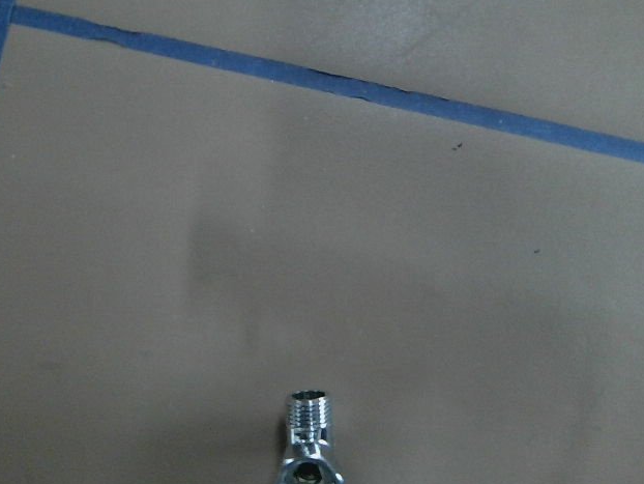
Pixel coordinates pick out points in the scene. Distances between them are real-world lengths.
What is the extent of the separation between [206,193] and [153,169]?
29 mm

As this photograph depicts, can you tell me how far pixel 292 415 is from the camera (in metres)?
0.205

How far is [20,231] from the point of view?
241mm

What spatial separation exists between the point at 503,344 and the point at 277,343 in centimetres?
11.3

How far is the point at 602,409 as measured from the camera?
0.239 metres

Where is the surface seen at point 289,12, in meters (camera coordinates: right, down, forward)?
(-0.017, -0.116, 0.243)

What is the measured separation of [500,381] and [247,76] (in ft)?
0.653

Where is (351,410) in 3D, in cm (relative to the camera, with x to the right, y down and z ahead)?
(1.5, 8.4, 23.9)

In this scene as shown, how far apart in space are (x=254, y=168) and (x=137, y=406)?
0.133m

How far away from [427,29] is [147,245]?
0.586 feet

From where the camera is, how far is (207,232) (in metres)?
0.241

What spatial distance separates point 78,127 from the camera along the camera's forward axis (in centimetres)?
24.2

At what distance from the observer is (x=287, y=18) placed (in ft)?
0.796

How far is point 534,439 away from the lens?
0.782 feet

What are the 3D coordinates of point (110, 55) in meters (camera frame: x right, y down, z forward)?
(-0.108, -0.095, 0.243)

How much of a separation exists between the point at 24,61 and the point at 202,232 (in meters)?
0.127

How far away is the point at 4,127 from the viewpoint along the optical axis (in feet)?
0.794

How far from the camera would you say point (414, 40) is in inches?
9.53
